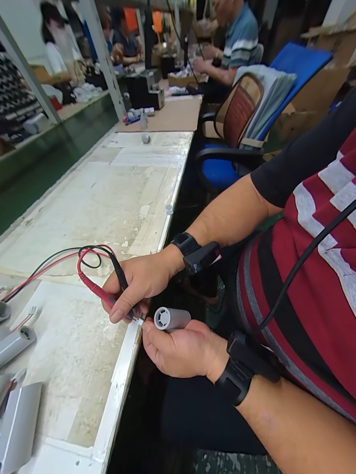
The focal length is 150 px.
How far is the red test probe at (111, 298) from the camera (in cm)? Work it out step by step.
Edge pixels: (78, 275), (142, 322)
Actual size: about 12.0 cm
Size in pixels = sqrt((142 - 78)^2 + (322 - 275)^2) = 79 px
Distance from the camera = focal length * actual size / size in pixels = 150 * 12.0 / 79 = 22.8 cm
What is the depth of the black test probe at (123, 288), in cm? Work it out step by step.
Edge pixels: (113, 254), (134, 319)
Actual size: about 10.9 cm
Size in pixels = sqrt((134 - 113)^2 + (319 - 254)^2) = 68 px
Distance from the camera = focal length * actual size / size in pixels = 150 * 10.9 / 68 = 24.0 cm
